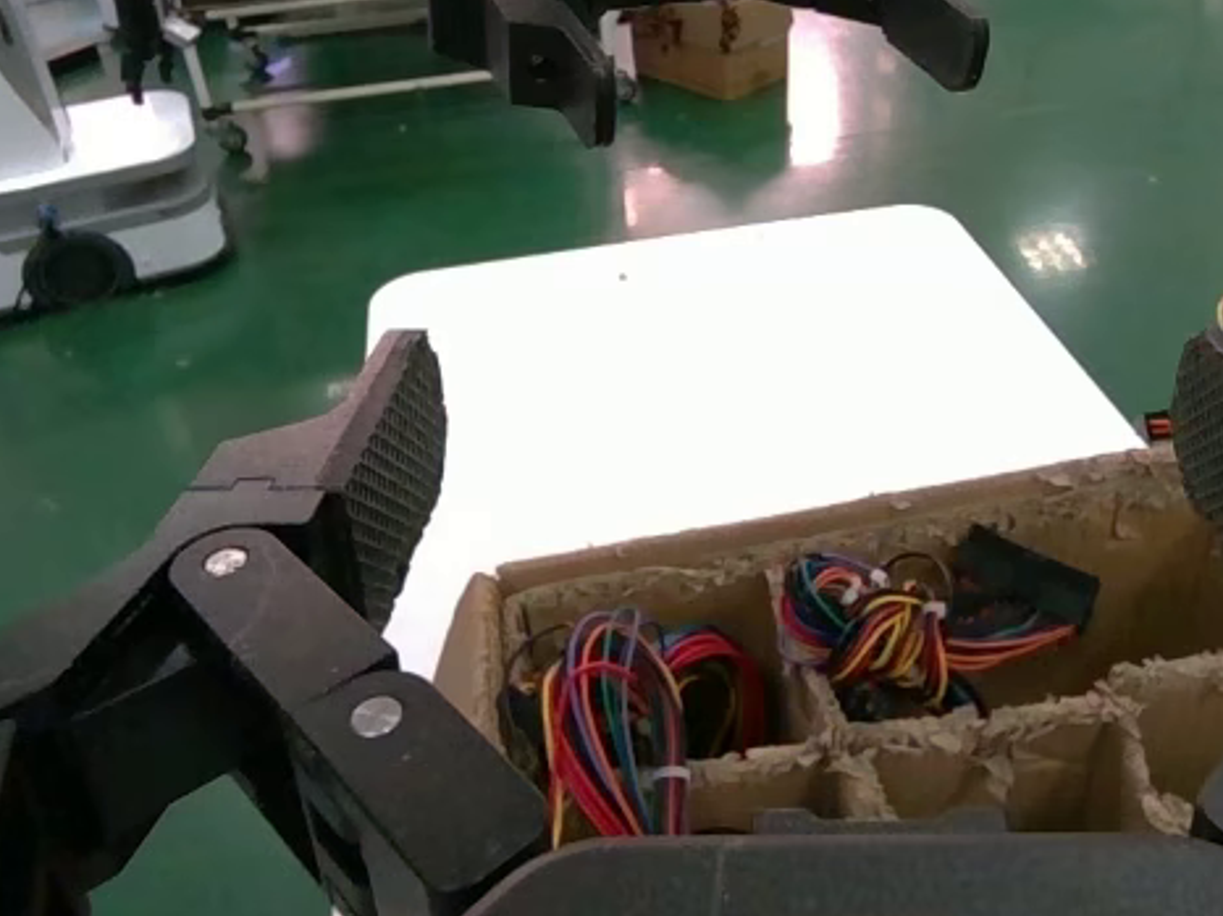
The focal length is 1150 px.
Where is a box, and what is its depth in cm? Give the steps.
Pixel: (717, 40)
Endpoints: (636, 48), (788, 48)
Size in the image = 788 - 636 = 152 px
True size: about 42.2 cm
Distance from the camera = focal length * true size / size in the image = 1150 * 42.2 / 152 = 319.3 cm
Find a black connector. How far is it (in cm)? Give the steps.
Pixel: (1003, 576)
Endpoints: (954, 568), (1097, 587)
Size in the image = sqrt((1097 - 954)^2 + (587 - 568)^2) = 144 px
True size: about 5.1 cm
Distance from the camera = focal length * true size / size in the image = 1150 * 5.1 / 144 = 40.7 cm
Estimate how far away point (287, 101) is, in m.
3.012
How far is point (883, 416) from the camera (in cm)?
89.5
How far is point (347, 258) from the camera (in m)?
2.477
